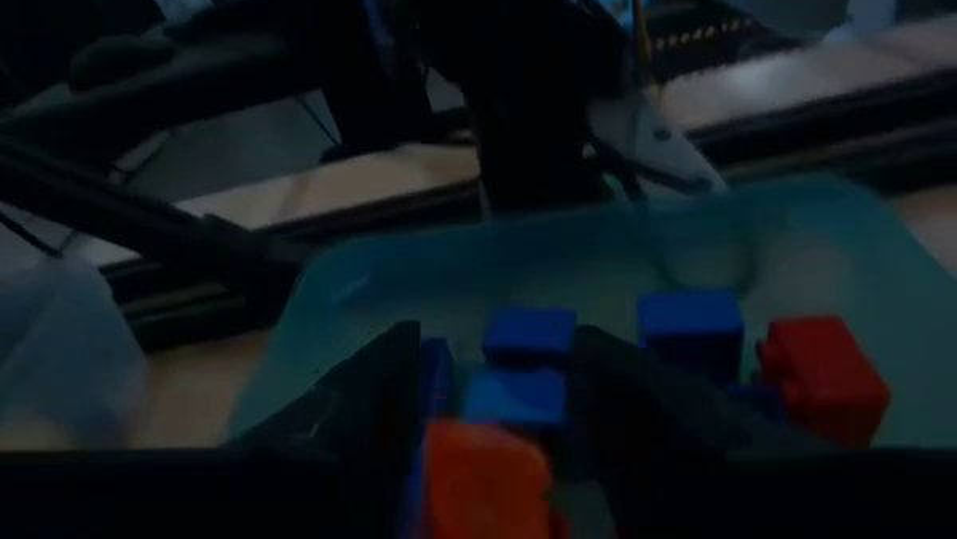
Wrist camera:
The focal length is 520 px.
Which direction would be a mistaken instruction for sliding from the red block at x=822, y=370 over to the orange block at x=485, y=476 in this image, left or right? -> right
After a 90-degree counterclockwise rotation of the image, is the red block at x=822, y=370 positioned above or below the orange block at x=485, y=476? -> above
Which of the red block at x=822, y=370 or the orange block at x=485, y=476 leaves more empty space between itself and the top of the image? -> the orange block
